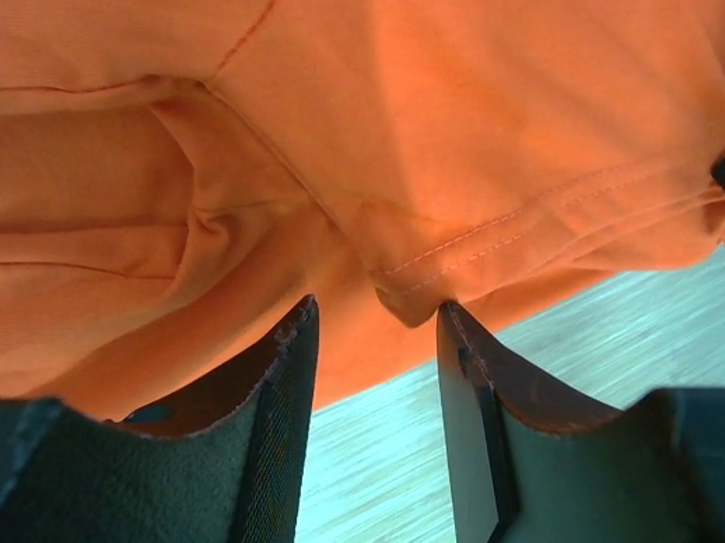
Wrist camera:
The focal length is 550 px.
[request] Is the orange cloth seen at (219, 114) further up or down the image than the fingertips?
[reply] Up.
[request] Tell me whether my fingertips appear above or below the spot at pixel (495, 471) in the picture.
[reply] Above.
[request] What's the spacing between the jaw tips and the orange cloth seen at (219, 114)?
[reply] Approximately 2.6 inches.
